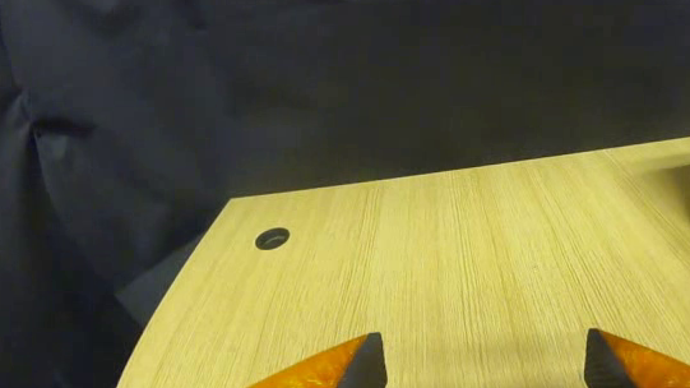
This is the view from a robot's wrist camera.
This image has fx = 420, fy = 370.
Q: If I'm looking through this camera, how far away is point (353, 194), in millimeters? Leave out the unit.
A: 655
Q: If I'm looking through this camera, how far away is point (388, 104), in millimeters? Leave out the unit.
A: 547
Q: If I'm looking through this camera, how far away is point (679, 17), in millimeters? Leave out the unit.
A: 368
